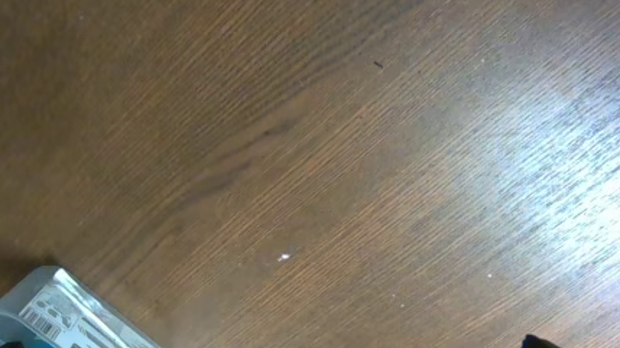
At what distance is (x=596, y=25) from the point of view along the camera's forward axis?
0.279 meters

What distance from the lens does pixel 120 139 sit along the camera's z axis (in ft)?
0.899

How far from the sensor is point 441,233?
30.6 centimetres

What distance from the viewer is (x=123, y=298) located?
0.993 feet

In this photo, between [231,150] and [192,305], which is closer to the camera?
[231,150]

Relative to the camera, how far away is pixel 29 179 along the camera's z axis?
0.276 meters

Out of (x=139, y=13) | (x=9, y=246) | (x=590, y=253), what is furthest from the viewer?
(x=590, y=253)

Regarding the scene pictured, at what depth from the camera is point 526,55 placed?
0.281 metres

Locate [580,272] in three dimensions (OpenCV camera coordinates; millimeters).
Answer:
(174, 64, 321)

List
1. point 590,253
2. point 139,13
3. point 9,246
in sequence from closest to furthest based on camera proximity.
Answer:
point 139,13
point 9,246
point 590,253

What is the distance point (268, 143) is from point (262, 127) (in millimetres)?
10

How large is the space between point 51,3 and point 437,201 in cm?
25.4

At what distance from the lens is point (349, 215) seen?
298 mm

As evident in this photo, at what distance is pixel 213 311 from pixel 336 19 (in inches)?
7.89

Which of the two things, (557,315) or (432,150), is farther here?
(557,315)

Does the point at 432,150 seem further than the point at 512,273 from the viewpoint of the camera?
No

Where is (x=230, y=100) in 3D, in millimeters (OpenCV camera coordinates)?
(-47, -43, 273)

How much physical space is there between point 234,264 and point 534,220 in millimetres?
191

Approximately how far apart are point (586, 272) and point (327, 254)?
0.169 metres

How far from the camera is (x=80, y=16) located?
254 mm

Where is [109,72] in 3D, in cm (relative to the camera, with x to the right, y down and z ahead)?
(-11.7, -5.9, 26.3)

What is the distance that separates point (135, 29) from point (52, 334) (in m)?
0.176

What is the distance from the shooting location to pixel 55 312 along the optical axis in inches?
9.93
